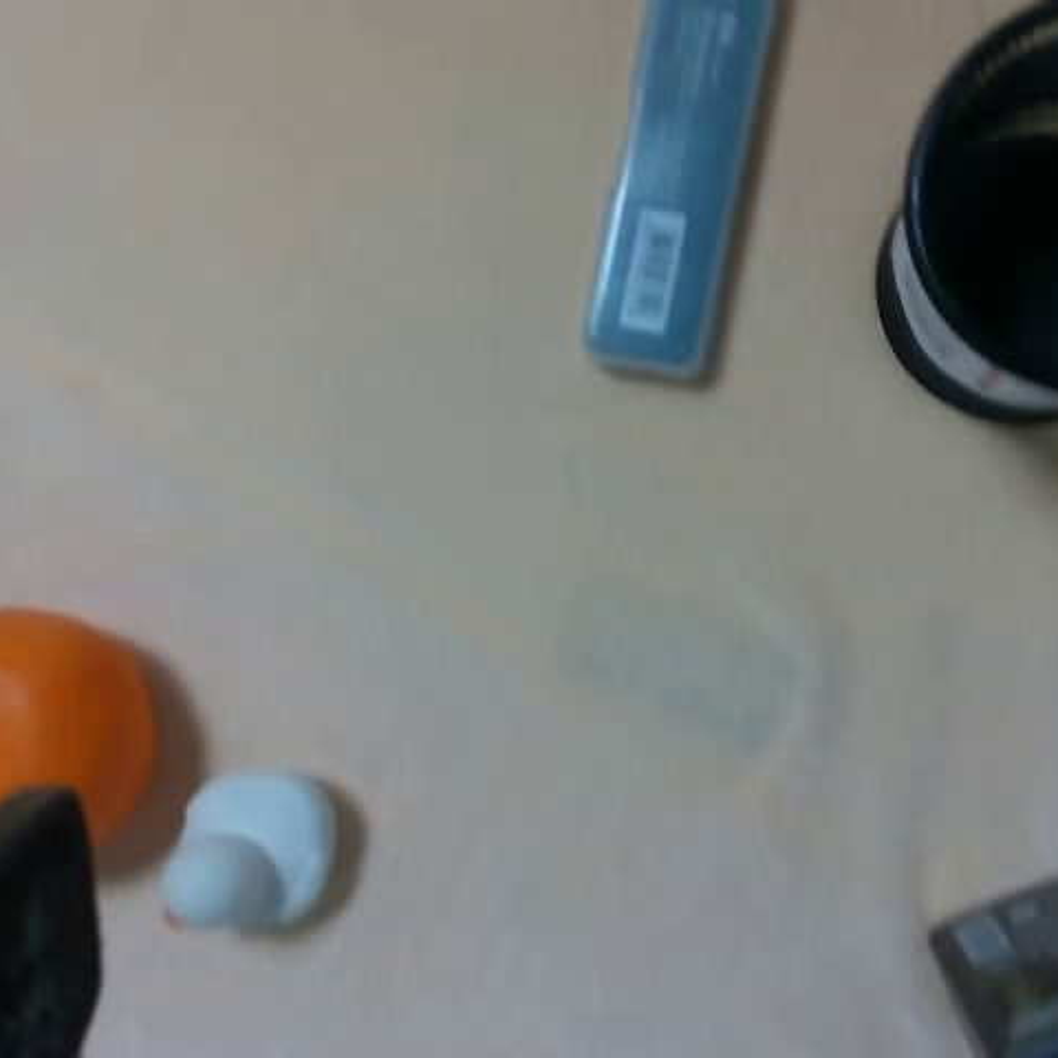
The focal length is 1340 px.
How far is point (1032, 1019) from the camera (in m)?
0.323
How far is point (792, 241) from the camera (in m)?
0.380
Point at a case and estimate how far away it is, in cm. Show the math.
Pixel: (682, 175)
Endpoints: (620, 171), (741, 194)
Size in pixels = sqrt((741 - 620)^2 + (194 - 171)^2) = 123 px
True size ≈ 3.4 cm
Distance from the camera = focal length * true size / size in pixels = 1340 * 3.4 / 123 = 37.0 cm
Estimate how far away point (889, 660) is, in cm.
37.6
